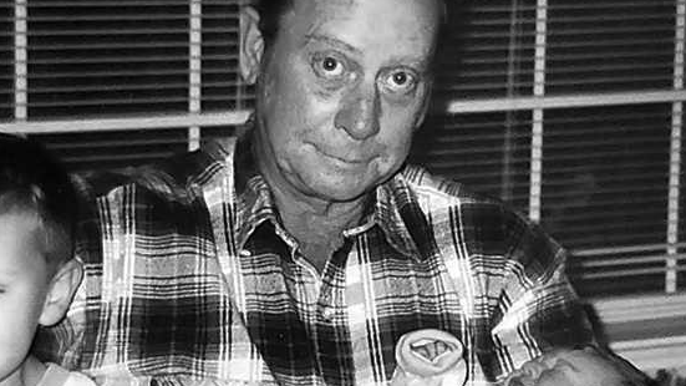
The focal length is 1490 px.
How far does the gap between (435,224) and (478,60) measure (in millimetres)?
828

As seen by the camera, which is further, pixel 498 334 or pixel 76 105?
pixel 76 105

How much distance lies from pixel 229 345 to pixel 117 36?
0.65 metres

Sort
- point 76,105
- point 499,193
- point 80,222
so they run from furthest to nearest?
point 499,193, point 76,105, point 80,222

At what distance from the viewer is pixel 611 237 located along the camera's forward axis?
7.09ft

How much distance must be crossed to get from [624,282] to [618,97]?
0.27m

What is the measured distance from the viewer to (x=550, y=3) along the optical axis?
2.13 metres

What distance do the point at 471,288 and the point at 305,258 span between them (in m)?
0.14

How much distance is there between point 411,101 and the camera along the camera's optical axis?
111 cm

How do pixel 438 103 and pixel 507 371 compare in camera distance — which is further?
pixel 438 103

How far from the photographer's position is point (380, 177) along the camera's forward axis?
44.3 inches

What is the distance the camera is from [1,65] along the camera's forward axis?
1533mm

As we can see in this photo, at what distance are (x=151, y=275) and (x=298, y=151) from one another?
145 millimetres

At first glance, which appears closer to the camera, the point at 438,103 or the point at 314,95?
the point at 314,95

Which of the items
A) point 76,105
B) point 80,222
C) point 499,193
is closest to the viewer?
point 80,222

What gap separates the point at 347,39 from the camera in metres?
1.09

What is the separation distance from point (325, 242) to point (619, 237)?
105cm

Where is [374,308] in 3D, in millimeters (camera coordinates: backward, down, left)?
(-1181, 91, -25)

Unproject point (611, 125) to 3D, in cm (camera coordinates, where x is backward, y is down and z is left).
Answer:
(-221, -10, -39)

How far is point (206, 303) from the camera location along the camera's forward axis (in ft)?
3.67

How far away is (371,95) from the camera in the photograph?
3.60ft

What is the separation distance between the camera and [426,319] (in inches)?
46.8

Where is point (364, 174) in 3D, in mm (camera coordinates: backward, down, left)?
(-1116, -13, -16)
